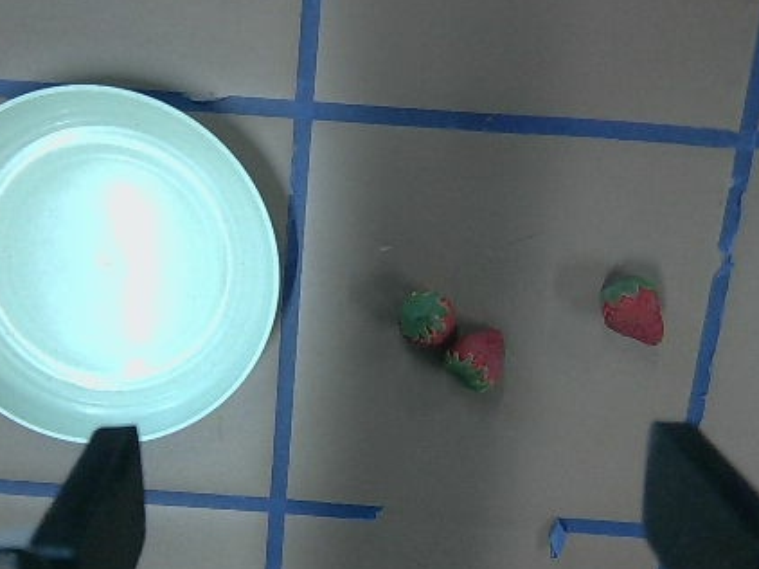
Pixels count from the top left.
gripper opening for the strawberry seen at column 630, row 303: 2.9 centimeters
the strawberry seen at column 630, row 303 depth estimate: 44.2 centimeters
